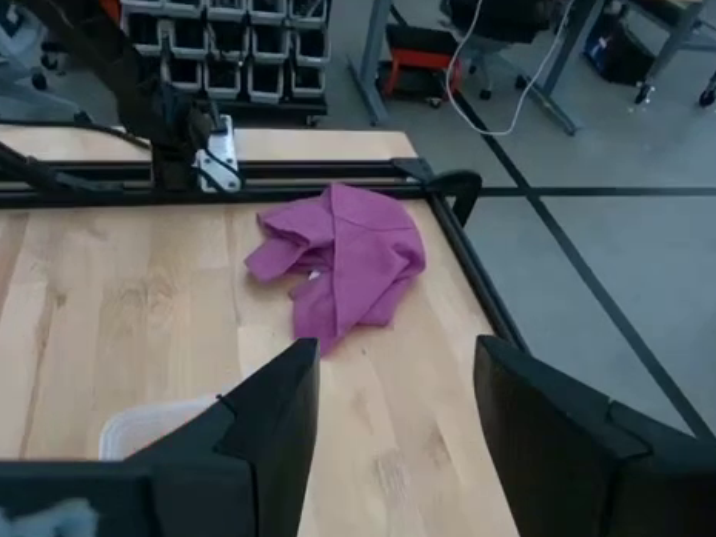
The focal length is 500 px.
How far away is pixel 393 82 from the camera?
2.662m

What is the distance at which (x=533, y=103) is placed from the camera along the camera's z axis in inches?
122.79

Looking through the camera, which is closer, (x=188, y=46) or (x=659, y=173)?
(x=188, y=46)

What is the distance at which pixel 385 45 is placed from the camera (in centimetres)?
275.5

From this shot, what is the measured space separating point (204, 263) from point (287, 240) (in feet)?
0.342

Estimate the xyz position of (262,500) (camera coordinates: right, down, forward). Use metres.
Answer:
(-0.012, 0.029, 0.062)

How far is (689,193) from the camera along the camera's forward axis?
8.781 ft

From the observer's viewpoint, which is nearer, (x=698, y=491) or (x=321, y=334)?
(x=698, y=491)

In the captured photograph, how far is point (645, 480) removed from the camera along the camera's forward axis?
54mm

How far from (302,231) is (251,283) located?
8.8 centimetres

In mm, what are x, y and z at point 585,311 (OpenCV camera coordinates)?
(861, 163, 1894)

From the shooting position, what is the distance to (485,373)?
0.317ft

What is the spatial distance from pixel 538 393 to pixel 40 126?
33.13 inches

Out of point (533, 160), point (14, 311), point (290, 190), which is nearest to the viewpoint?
point (14, 311)

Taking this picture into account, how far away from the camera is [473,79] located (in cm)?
317.2

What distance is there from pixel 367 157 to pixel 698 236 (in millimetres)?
2285

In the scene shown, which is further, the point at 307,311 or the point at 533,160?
the point at 533,160

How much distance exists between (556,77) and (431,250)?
2.833m

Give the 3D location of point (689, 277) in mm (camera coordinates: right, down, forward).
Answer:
(1432, 40, 2168)

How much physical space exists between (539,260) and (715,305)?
2.473ft

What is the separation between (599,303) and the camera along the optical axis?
1938mm

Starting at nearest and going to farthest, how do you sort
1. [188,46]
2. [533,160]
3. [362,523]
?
[362,523] → [188,46] → [533,160]

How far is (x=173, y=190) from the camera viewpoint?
2.129 ft
